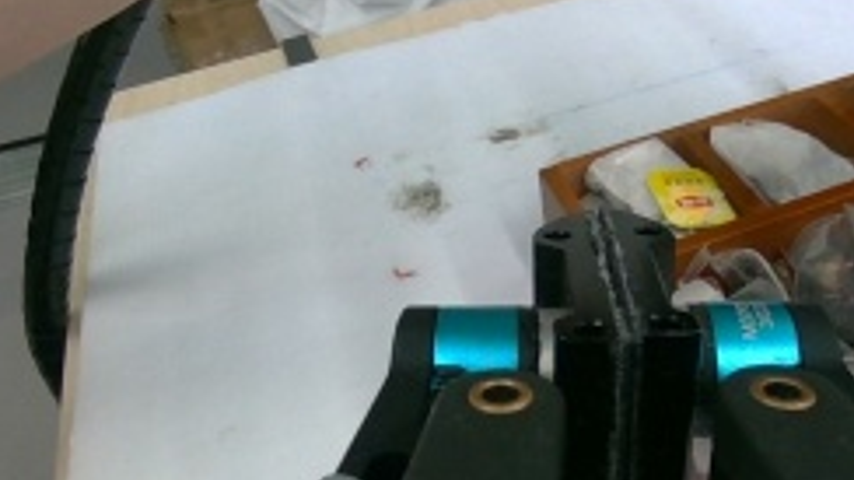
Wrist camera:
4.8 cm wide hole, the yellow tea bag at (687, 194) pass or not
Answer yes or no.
yes

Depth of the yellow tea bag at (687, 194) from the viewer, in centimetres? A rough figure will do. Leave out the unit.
29

